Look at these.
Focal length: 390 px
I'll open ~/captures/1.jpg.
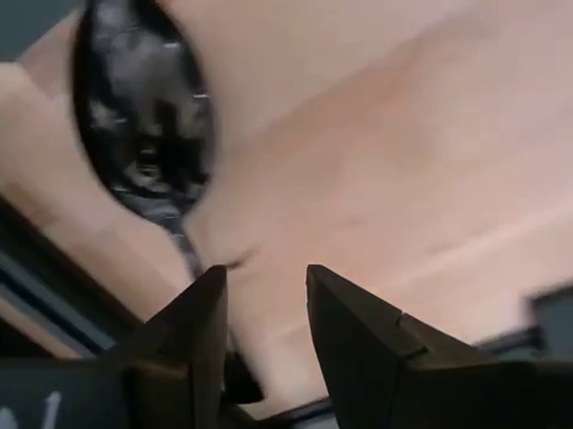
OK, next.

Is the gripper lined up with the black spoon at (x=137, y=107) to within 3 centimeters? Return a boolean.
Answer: false
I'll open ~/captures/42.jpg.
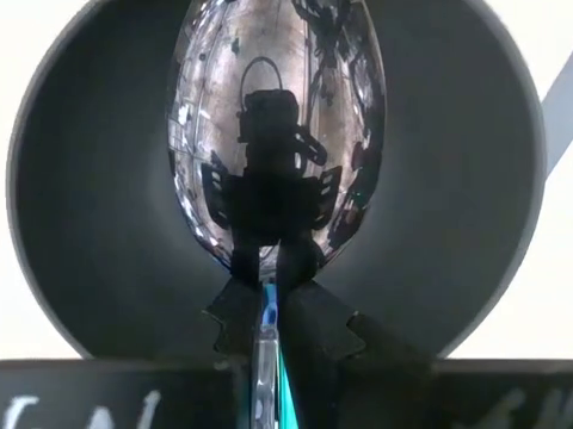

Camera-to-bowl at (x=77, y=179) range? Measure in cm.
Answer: Roughly 12.2 centimeters.
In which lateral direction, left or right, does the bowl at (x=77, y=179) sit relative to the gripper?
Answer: Going by the photo, left.
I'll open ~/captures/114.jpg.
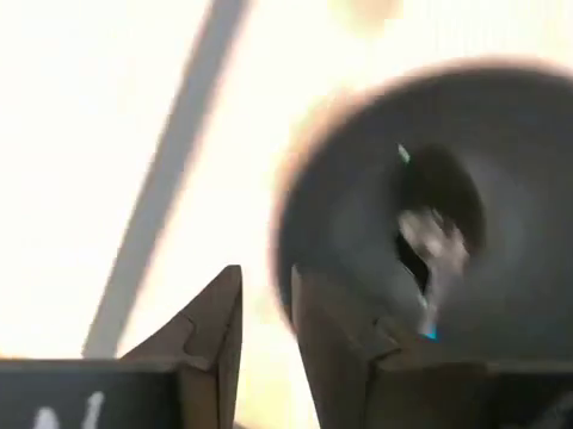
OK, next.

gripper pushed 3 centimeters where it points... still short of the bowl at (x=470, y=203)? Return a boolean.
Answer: true
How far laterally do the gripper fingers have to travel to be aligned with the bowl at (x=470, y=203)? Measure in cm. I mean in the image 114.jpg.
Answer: About 10.6 centimeters to the right, I think.
